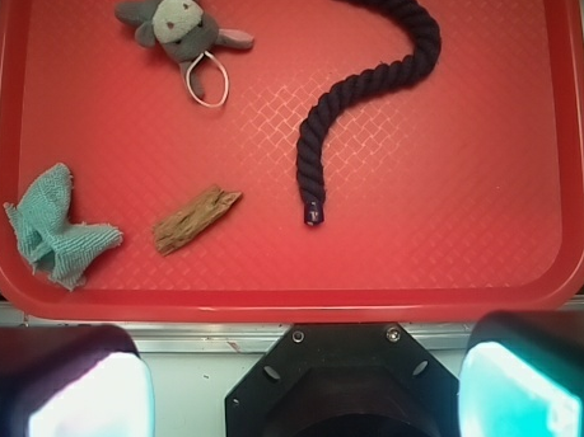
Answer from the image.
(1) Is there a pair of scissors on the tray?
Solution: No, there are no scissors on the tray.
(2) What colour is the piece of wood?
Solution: Light brown
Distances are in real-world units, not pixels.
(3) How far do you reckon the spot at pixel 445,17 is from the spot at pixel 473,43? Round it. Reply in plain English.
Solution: Straight line: 3 cm.
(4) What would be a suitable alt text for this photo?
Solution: A plush toy, a twisted rope, a piece of wood and a cloth lie on a red tray.
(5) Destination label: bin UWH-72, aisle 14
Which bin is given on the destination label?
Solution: UWH-72
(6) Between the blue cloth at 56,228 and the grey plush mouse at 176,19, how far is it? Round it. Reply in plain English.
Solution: Roughly 16 cm in a straight line.
